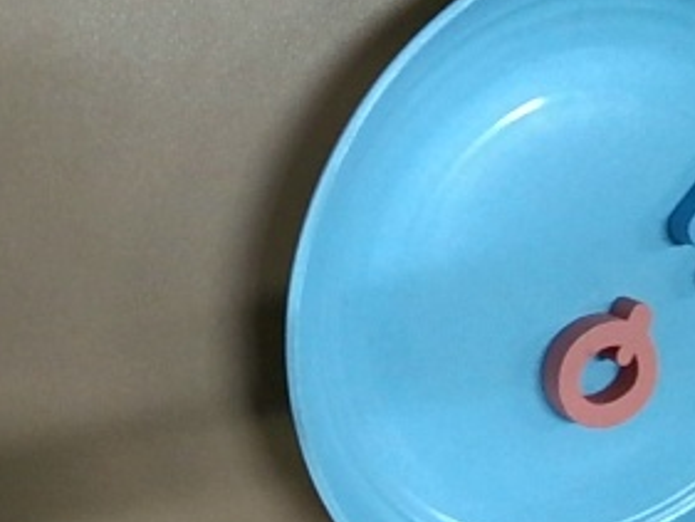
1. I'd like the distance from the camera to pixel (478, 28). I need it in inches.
roughly 9.8 inches
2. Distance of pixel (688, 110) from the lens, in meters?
roughly 0.287 meters
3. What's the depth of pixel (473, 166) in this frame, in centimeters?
roughly 26.8 centimeters
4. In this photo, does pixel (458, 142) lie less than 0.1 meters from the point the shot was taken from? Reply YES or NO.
NO
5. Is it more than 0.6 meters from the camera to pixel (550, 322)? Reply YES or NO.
NO
